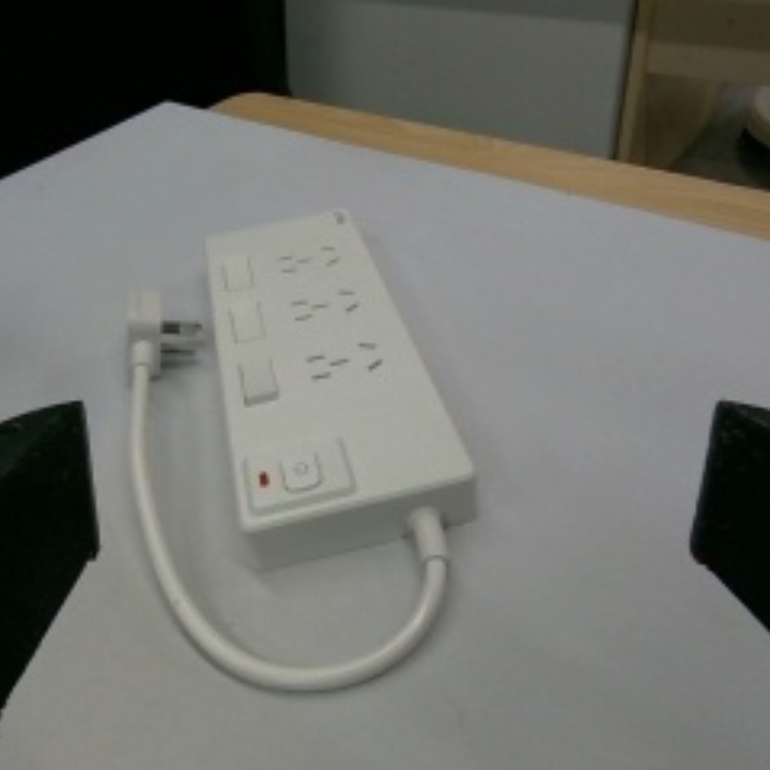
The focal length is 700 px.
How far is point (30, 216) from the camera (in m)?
0.505
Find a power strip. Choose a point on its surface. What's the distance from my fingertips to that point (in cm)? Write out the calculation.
Where the fingertips would meet: pixel (384, 425), depth ≈ 11.2 cm
Power strip: pixel (351, 457), depth ≈ 25.8 cm
Ahead = object depth - fingertip depth = 25.8 - 11.2 = 14.6 cm
Right of the fingertips ≈ -0.1 cm
Down from the fingertips ≈ 2.0 cm
Total distance = √(ahead² + right² + down²) = √(14.6² + (-0.1)² + 2.0²) = 14.7 cm
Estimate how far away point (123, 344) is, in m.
0.373
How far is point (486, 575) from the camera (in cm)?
24.2
